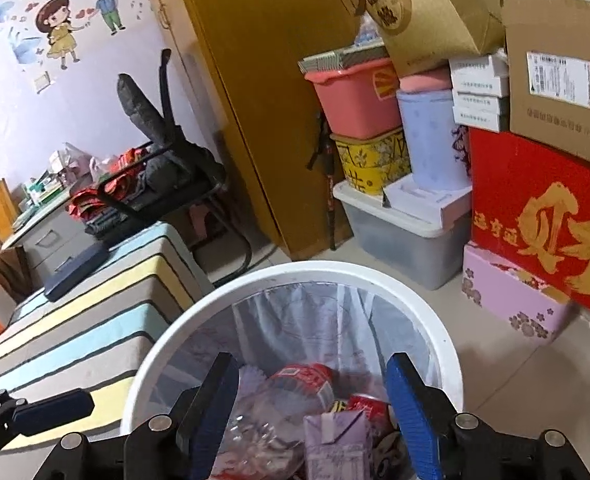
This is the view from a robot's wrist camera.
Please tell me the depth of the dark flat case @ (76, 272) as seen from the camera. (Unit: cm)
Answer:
44.2 cm
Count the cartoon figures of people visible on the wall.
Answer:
There are two cartoon figures on the wall.
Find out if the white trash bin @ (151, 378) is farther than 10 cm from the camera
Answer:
yes
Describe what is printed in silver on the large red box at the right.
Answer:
The printing is gold, not silver.
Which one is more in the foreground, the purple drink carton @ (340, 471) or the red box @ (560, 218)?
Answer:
the purple drink carton
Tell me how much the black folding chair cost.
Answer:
I can't tell what the chair cost from a photo.
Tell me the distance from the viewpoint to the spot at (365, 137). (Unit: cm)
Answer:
80.5 cm
